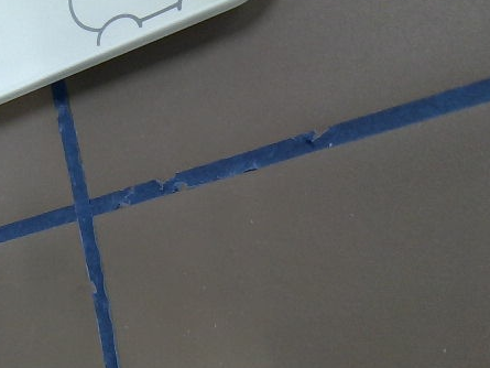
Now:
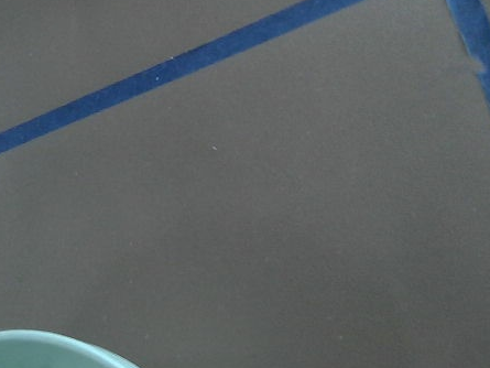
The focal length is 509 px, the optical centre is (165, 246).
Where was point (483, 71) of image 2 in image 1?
[96, 292]
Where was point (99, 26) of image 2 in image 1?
out of view
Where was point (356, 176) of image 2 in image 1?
[31, 343]
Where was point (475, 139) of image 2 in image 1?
[88, 333]
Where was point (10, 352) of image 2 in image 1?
out of view
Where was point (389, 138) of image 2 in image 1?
[48, 323]
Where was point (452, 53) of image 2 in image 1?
[82, 277]
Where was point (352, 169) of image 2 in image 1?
[30, 338]
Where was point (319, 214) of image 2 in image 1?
[13, 362]
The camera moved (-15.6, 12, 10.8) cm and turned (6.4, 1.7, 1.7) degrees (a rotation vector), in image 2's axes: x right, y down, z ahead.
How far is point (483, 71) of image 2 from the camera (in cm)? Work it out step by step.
Same point in image 1: (96, 292)
Lens distortion: small
Corrected for the turn = (96, 292) rotated by (-6.4, -1.7, -1.7) degrees = (82, 353)
Parallax in x = 82 - 483 = -401 px
Pixels from centre = 82 - 165 = -83 px
Depth = (focal length * move right - pixels from centre * move ahead) / parallax = (509 * (-15.6) - (-83) * 10.8) / (-401) = (-7940.4 - (-896.4)) / (-401) = -7044 / (-401) = 17.6 cm
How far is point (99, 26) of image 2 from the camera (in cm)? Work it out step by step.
Same point in image 1: out of view, so can't triangulate
Estimated depth ≈ 23.2 cm
